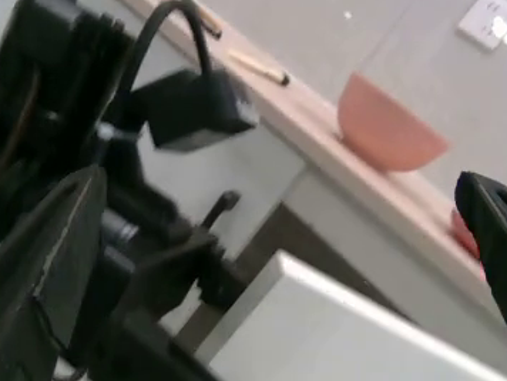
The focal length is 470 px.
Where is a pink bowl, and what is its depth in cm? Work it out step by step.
Position in the image: (392, 124)
Opposite edges: (340, 99), (424, 165)
Size in the image = √((424 − 340)² + (165 − 99)²) = 107 px
True size ≈ 12.3 cm
Distance from the camera = focal length × true size ÷ size in the image = 470 × 12.3 ÷ 107 = 54.0 cm
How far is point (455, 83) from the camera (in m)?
0.929
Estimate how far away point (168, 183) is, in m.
0.533
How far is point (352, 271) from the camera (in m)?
0.454
